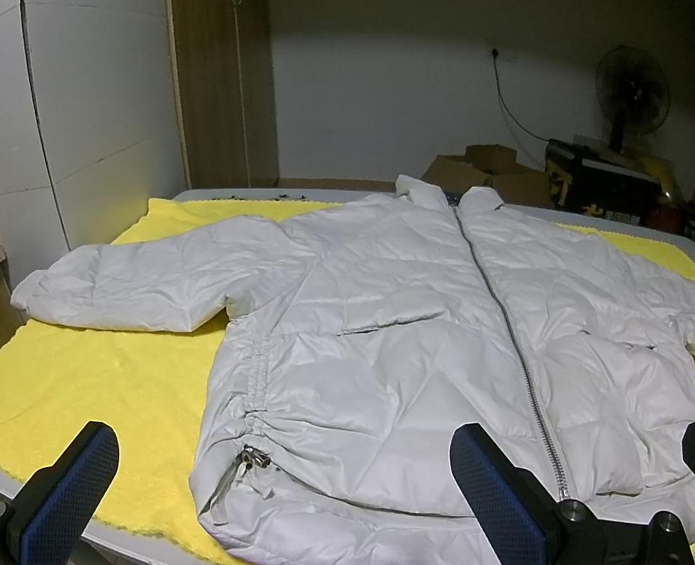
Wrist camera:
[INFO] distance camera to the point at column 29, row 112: 392 mm.
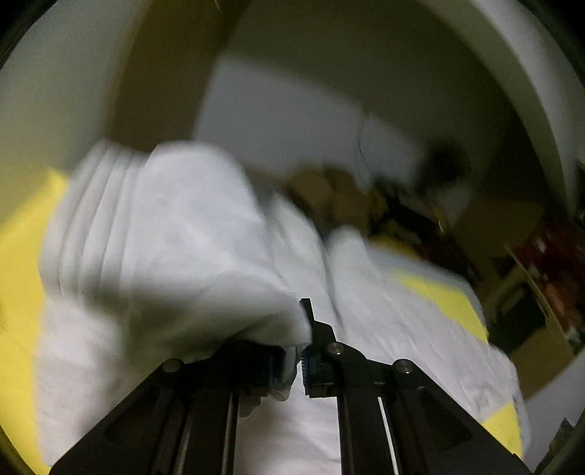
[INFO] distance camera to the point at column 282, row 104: 1284 mm.
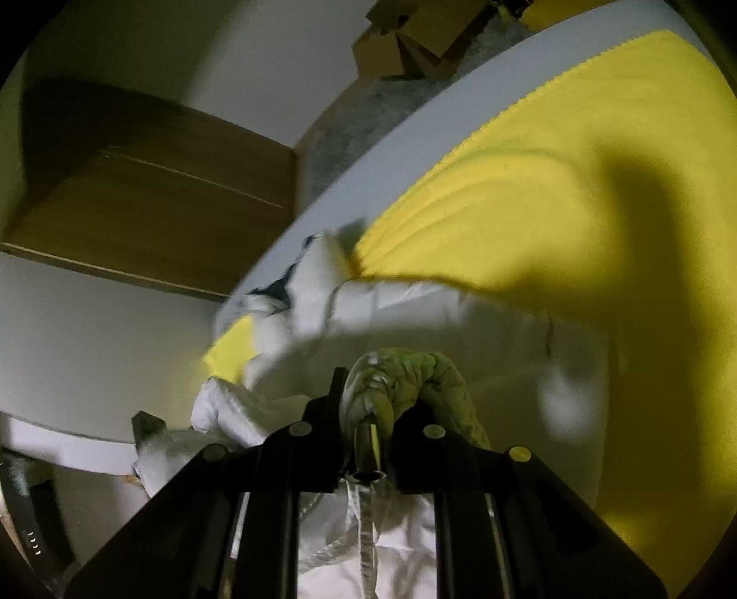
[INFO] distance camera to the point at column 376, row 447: 76 mm.
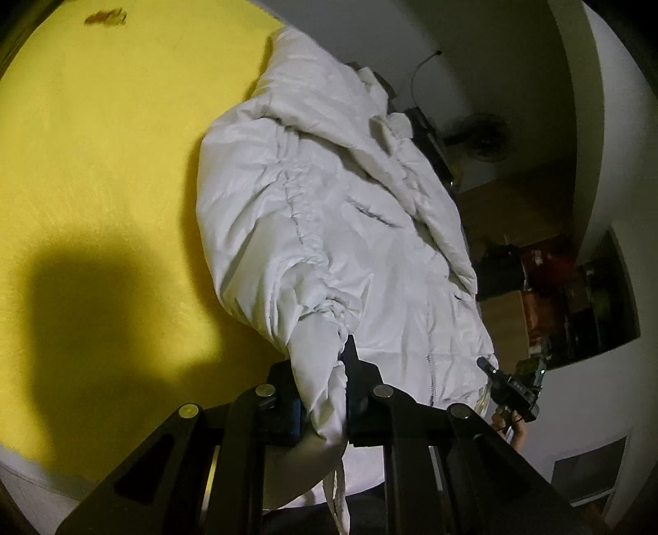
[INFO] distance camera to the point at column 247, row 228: 129 mm.
